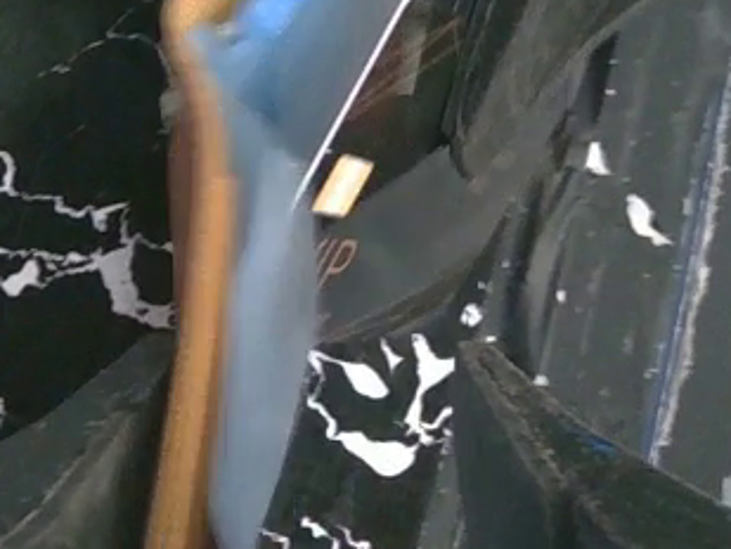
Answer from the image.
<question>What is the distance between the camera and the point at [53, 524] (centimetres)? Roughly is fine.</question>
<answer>8 centimetres</answer>
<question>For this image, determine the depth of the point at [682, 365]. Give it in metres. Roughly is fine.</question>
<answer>0.36 metres</answer>
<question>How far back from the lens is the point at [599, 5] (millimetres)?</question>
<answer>158 millimetres</answer>
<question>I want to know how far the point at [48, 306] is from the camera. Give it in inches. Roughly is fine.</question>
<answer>8 inches</answer>
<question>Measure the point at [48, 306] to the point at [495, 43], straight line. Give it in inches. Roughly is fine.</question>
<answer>4 inches</answer>
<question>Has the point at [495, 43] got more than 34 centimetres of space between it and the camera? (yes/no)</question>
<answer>no</answer>
